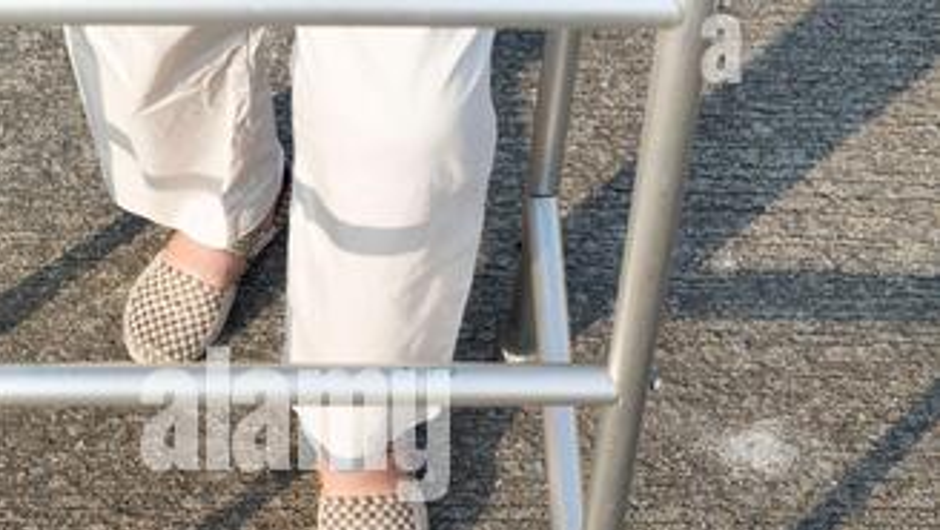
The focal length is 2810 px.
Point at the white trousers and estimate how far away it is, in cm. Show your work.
Pixel: (342, 176)
Endpoints: (78, 27), (468, 290)
Span in the image = sqrt((468 - 78)^2 + (290 - 27)^2) = 470 px
Real span: about 29.4 cm
Distance from the camera = focal length * real span / span in the image = 2810 * 29.4 / 470 = 175.8 cm
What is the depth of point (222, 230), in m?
2.02
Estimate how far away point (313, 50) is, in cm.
167.9
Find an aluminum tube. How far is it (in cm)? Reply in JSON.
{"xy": [196, 388], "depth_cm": 154.0}
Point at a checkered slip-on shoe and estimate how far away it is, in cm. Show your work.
Pixel: (187, 302)
Endpoints: (130, 356), (288, 207)
Span in the image = sqrt((288 - 130)^2 + (356 - 207)^2) = 217 px
Real span: about 15.6 cm
Distance from the camera = focal length * real span / span in the image = 2810 * 15.6 / 217 = 202.0 cm
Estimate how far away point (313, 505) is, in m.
1.97
